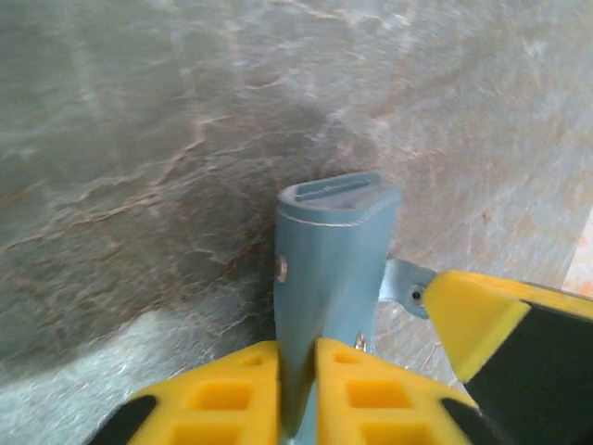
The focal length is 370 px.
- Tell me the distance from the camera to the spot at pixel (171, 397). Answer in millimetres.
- 64 mm
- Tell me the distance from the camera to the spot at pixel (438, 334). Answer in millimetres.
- 137 mm
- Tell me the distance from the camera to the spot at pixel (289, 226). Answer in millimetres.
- 84 mm
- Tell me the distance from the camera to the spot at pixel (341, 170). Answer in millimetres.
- 130 mm
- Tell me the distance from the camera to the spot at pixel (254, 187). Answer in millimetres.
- 108 mm
